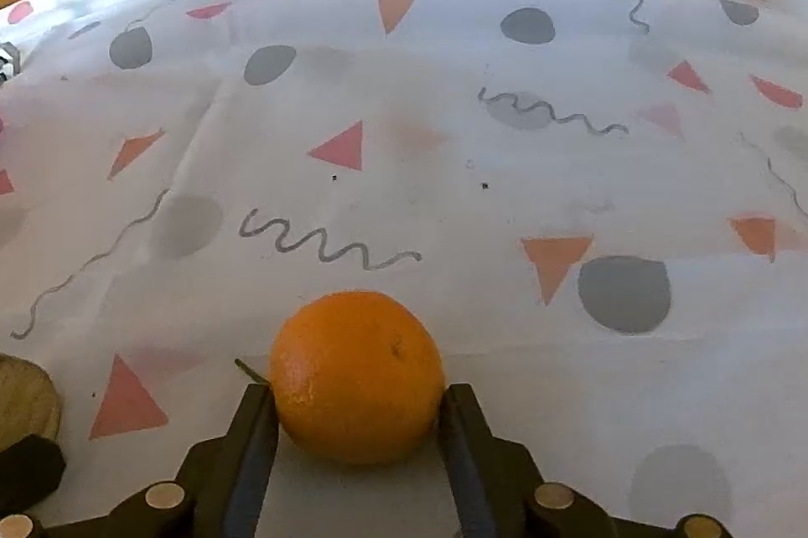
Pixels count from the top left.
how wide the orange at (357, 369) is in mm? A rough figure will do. 37
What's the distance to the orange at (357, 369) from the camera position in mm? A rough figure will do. 103
